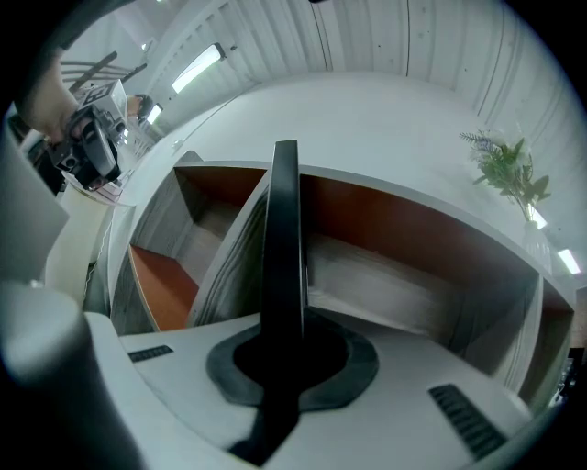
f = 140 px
how about pixel x=342, y=195, is it farther than 90 mm from the camera
Return a boolean.
Answer: true
how about pixel x=374, y=161, is it farther than 400 mm from the camera
Return a boolean.
Answer: false
how about pixel x=215, y=125, is it farther than 2000 mm from the camera
Return a boolean.
Answer: false
